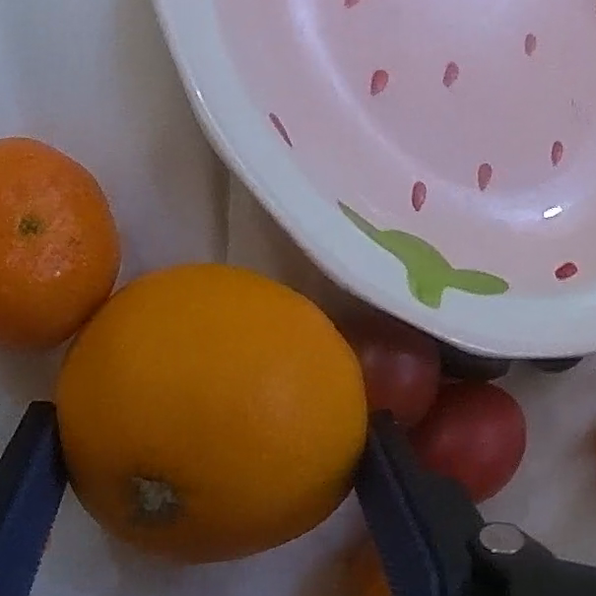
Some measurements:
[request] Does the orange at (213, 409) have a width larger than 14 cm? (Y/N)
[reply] N
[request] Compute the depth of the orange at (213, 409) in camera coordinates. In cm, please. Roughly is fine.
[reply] 10 cm
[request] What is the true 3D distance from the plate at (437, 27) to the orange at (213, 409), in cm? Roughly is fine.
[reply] 14 cm
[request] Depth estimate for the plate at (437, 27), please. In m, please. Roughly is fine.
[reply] 0.16 m
